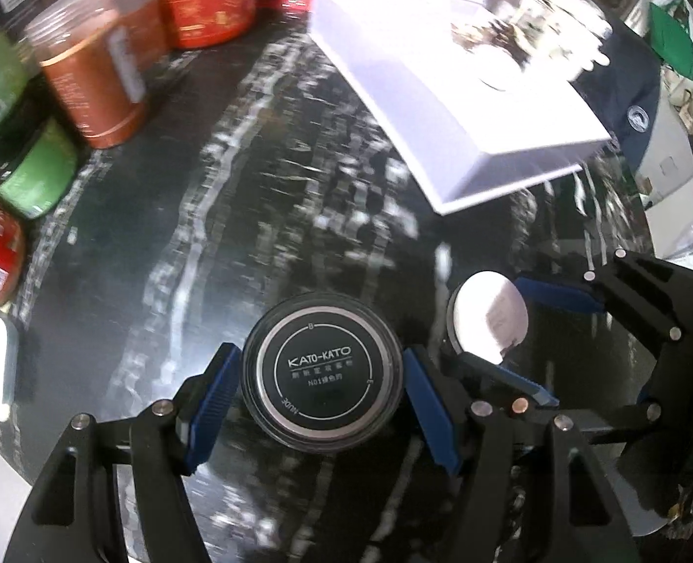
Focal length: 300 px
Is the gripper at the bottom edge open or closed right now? It is closed around a round black case with KATO-KATO on it.
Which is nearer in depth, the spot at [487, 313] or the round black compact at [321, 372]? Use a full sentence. Measured from the camera, the closer of the spot at [487, 313] and the round black compact at [321, 372] is the round black compact.
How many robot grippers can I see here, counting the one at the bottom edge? Two
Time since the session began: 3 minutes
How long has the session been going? 3 minutes
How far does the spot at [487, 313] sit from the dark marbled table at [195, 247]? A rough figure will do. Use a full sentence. The distance separating the dark marbled table at [195, 247] and the spot at [487, 313] is roughly 15 cm.
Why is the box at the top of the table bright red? It isn't red; it's white.
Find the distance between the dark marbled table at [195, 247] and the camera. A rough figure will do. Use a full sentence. The dark marbled table at [195, 247] sits 14 cm from the camera.
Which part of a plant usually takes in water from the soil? The roots
